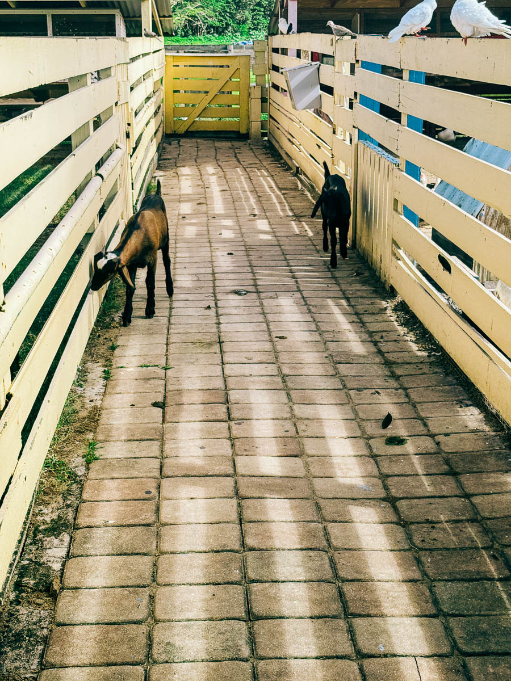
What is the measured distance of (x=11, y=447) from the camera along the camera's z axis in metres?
2.77

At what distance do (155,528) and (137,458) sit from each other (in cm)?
61

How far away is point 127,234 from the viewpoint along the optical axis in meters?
5.28

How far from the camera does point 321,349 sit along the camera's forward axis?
16.5ft

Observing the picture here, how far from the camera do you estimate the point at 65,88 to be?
11.7 m

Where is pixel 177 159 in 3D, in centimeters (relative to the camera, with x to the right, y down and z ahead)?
(-139, -322, 1341)

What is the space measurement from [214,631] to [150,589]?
0.33m

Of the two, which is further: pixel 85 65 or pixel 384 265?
pixel 384 265

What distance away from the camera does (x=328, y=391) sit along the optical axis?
439 cm

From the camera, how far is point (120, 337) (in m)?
5.29

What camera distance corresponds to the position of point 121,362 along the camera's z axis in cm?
484

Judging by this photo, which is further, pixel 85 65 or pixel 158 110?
pixel 158 110

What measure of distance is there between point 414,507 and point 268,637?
3.35 ft

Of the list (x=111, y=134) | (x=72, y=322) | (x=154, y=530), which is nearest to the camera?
(x=154, y=530)

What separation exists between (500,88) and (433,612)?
29.4 feet

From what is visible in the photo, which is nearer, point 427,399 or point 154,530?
point 154,530

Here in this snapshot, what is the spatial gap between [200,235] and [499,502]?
218 inches

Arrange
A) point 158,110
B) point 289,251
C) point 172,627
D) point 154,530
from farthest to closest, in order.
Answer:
point 158,110 → point 289,251 → point 154,530 → point 172,627

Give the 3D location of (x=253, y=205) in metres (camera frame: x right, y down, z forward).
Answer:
(-0.03, -1.75, 9.75)

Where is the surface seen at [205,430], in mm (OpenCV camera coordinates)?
(-261, 472, 3947)

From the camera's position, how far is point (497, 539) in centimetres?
302

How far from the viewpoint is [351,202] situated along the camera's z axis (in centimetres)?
742

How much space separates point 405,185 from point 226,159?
8.48m
